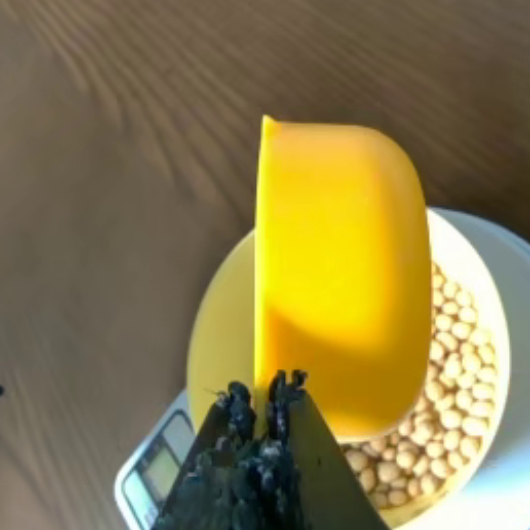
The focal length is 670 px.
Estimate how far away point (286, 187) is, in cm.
11.7
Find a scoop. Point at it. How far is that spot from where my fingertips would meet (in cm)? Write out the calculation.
Where the fingertips would meet: at (240, 454), depth ≈ 9.5 cm
Scoop: at (342, 243), depth ≈ 11.3 cm
Forward = object depth - fingertip depth = 11.3 - 9.5 = 1.8 cm
Right of the fingertips ≈ 1.7 cm
Down from the fingertips ≈ -2.9 cm
Distance = √(forward² + right² + down²) = √(1.8² + 1.7² + (-2.9)²) = 3.8 cm
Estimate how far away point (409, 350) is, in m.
0.11
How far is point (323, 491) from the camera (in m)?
0.07
